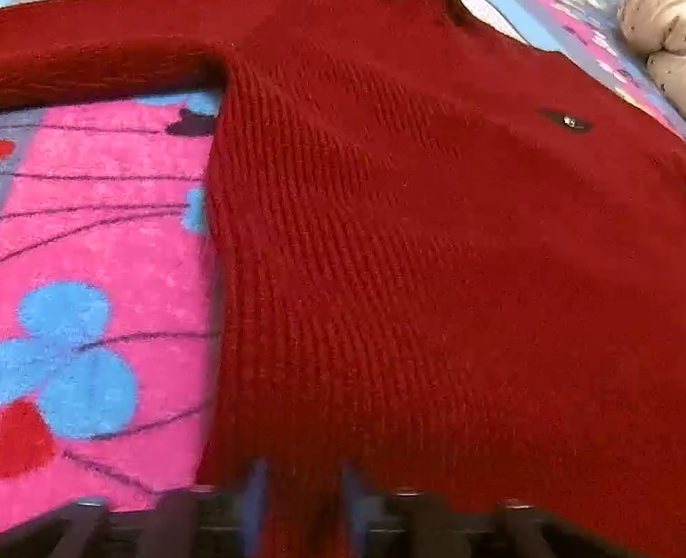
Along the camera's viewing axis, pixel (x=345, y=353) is 0.19 m out.
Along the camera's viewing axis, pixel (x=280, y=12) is 0.37 m out.
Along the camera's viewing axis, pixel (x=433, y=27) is 0.47 m out.
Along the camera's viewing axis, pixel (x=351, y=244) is 0.24 m out.
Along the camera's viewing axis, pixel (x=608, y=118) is 0.49 m out.
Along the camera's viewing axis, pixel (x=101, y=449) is 0.17 m out.
